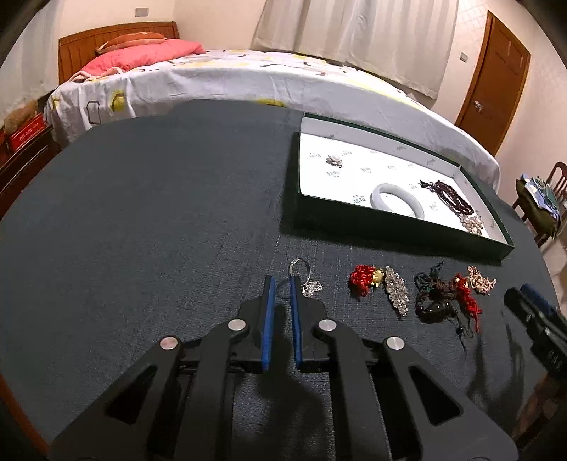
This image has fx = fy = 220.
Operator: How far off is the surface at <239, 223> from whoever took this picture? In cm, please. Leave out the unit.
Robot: 18.0
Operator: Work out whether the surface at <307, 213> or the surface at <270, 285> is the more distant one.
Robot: surface at <307, 213>
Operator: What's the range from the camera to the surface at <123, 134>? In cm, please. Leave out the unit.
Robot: 27.3
